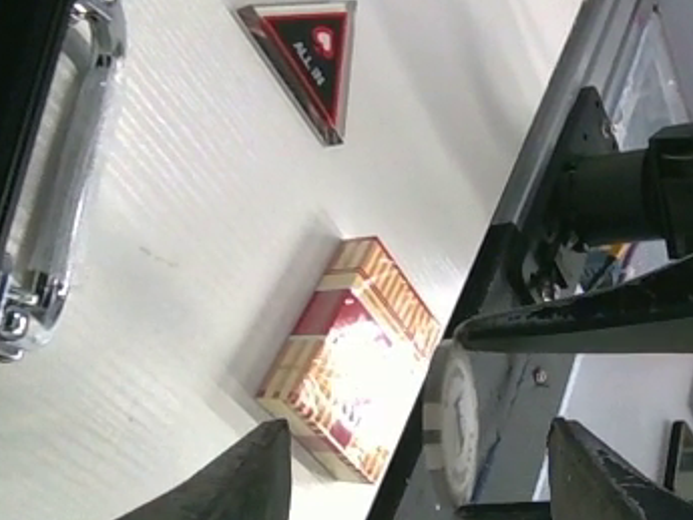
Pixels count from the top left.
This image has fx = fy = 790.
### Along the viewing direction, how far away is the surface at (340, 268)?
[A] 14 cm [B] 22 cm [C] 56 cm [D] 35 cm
[D]

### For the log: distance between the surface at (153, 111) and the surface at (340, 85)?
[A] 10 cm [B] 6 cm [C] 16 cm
[A]

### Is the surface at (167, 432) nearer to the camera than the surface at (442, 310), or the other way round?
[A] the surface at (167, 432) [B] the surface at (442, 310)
[A]

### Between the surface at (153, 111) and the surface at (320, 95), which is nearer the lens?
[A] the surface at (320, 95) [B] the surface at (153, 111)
[B]

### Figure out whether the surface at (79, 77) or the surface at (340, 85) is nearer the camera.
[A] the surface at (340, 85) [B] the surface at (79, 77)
[B]

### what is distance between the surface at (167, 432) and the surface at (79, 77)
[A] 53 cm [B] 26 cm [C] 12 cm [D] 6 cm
[C]

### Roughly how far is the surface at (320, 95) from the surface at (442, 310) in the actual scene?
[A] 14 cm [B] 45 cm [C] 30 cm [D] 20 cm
[A]

